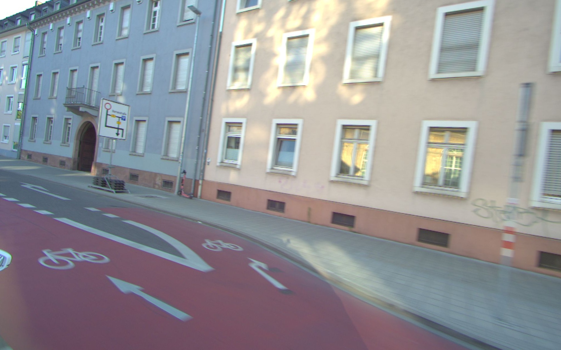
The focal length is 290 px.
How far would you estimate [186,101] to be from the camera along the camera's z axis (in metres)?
14.6

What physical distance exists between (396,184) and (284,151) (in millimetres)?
4600

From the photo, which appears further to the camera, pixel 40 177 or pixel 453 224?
pixel 40 177

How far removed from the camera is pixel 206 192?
13.5 metres

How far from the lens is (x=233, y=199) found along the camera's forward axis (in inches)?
497

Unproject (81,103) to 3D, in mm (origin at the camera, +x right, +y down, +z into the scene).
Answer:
(-12405, -4748, 17867)

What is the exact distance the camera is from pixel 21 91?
83.5ft

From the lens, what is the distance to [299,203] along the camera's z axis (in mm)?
10930

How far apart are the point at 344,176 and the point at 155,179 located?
10340 mm

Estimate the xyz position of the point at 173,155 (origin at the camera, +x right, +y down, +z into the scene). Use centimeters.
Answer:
(-567, -139, 1509)

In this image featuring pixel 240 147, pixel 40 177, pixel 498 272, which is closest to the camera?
pixel 498 272

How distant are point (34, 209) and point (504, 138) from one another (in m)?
12.3

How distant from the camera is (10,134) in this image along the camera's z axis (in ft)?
86.0

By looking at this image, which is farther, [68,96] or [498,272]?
[68,96]

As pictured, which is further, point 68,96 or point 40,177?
point 68,96

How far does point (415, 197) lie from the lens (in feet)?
29.3

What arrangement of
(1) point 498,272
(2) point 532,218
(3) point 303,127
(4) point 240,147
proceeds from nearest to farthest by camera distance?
(1) point 498,272, (2) point 532,218, (3) point 303,127, (4) point 240,147

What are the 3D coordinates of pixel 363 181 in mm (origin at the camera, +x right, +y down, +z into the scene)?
(2763, -32, 9767)

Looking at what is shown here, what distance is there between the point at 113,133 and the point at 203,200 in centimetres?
491

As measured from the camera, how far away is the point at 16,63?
2640cm

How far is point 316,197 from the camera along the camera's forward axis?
10680 mm

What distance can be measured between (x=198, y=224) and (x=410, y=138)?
6.98 metres

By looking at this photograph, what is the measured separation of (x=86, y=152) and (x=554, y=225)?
2506 centimetres
